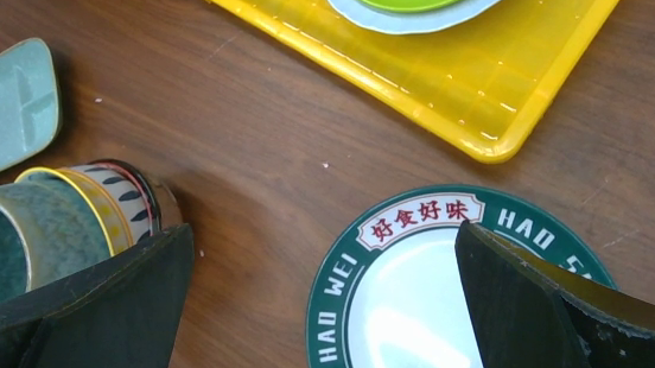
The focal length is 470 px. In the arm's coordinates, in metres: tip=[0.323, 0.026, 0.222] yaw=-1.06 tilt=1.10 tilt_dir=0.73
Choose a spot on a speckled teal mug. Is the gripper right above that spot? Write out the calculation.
Speckled teal mug: at (24, 228)
Where the gripper would land: (428, 247)
Error right in the image ≈ -0.222 m
Error up in the image ≈ 0.009 m
Image right, in the arm's axes = (cos(yaw), sin(yaw)) = (cos(-1.06), sin(-1.06)) = (0.489, -0.872)
Image up, in the arm's axes = (-sin(yaw), cos(yaw)) = (0.872, 0.489)
Move = error right × image right + error up × image up = -0.222 × (0.489, -0.872) + 0.009 × (0.872, 0.489) = (-0.101, 0.198) m
Target = tip + move = (0.323, 0.026) + (-0.101, 0.198) = (0.222, 0.224) m
Distance to move = √((-0.101)² + 0.198²) = 0.222 m
Lined up (within 0.02 m)? 0.222 ≥ 0.02, so no
